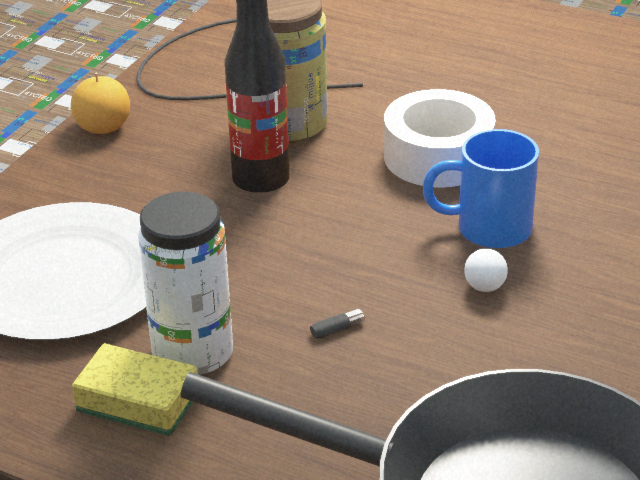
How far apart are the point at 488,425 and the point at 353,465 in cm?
11.8

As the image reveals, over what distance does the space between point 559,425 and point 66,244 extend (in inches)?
20.41

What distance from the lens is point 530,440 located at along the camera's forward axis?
3.883ft

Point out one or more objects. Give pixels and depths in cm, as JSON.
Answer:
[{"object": "ball", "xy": [485, 270], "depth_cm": 132.0}, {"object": "plate", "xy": [69, 270], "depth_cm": 137.8}]

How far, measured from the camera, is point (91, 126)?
155.2 cm

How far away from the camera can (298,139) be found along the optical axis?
5.087ft

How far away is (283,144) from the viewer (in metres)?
1.47

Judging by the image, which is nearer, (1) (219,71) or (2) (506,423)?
(2) (506,423)

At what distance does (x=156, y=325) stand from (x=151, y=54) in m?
0.56

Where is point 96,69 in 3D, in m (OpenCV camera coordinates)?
(-0.508, -0.388, 3.287)

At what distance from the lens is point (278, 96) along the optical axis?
142.6cm

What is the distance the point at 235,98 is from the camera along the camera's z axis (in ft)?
4.67

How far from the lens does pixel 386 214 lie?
1448mm

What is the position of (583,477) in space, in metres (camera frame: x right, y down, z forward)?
(0.209, 0.189, 1.149)

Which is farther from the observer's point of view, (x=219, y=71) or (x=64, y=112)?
(x=64, y=112)

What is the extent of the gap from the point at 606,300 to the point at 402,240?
8.18 inches

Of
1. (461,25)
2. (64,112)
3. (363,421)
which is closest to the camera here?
(363,421)

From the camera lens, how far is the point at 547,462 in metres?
1.16
